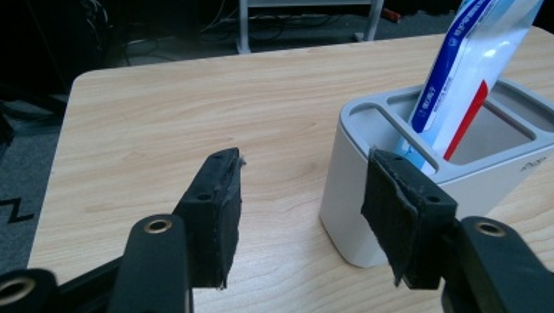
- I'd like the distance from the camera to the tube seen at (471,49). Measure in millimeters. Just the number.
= 194
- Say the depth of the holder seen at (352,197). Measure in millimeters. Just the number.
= 203
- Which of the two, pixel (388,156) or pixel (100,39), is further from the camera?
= pixel (100,39)
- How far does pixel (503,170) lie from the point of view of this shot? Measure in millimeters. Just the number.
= 187
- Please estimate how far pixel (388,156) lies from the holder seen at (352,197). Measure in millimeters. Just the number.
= 111
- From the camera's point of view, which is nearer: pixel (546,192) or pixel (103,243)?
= pixel (103,243)
